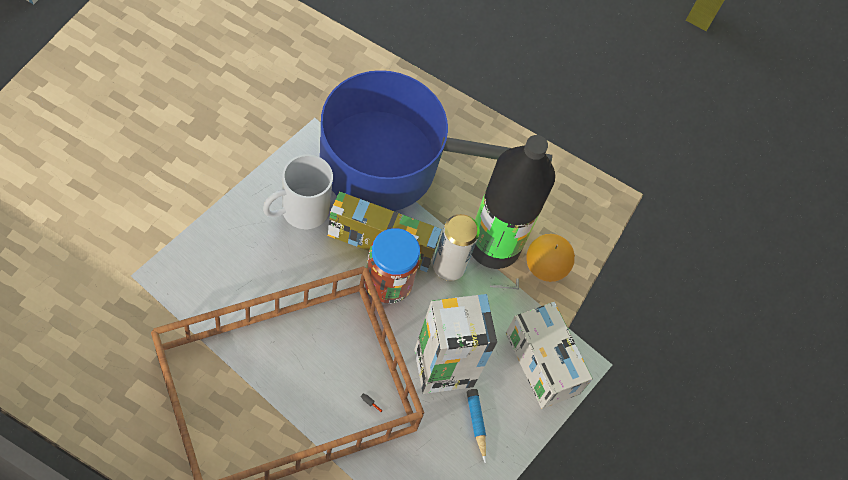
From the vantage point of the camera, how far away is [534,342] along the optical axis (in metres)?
1.590

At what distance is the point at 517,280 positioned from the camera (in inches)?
67.25

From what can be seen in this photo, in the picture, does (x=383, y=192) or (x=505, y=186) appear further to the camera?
(x=383, y=192)

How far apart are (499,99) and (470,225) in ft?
4.293

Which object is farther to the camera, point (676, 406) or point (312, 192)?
point (676, 406)

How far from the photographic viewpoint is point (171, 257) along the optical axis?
5.425 feet

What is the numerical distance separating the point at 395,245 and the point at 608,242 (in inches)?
15.49

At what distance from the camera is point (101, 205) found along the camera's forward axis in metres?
1.678

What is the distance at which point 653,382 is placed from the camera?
2.543 metres

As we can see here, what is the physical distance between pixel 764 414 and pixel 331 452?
1.372 metres

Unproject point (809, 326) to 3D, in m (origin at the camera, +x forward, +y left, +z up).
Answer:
(2.664, -0.958, -0.215)

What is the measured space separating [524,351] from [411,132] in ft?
1.422

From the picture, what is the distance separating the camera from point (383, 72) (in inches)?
67.67

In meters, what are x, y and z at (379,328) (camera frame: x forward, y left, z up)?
(1.634, 0.068, -0.135)

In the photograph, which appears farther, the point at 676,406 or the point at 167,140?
the point at 676,406

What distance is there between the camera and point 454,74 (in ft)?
9.395

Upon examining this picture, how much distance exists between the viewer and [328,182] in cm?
167.2

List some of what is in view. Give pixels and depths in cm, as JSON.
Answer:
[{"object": "marker", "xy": [477, 420], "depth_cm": 158.3}, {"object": "can", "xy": [455, 247], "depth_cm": 158.8}]
